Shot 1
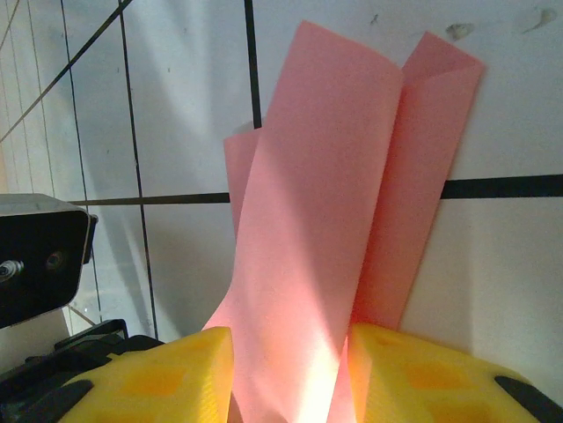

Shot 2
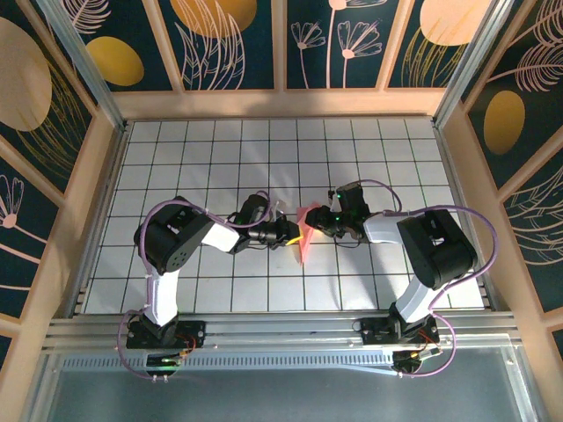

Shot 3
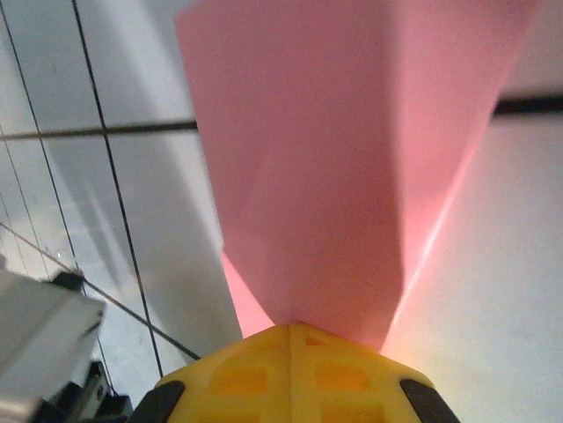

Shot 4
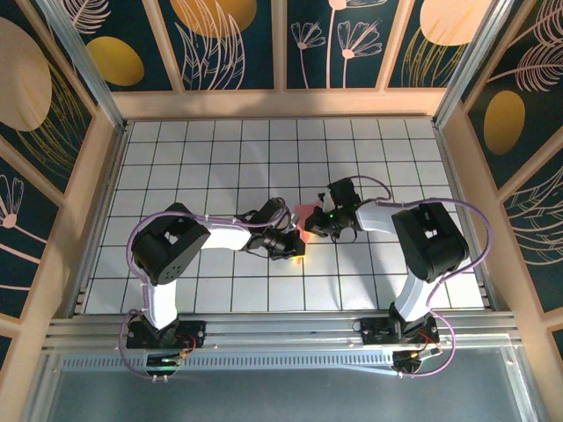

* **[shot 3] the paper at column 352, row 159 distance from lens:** 6.6 cm
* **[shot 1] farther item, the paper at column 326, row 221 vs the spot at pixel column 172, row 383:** The paper at column 326, row 221
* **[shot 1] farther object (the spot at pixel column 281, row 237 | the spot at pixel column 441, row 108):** The spot at pixel column 281, row 237
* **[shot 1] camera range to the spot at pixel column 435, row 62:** 7.3 cm
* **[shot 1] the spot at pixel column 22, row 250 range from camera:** 12.2 cm
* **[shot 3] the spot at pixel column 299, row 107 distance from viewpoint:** 7.1 cm
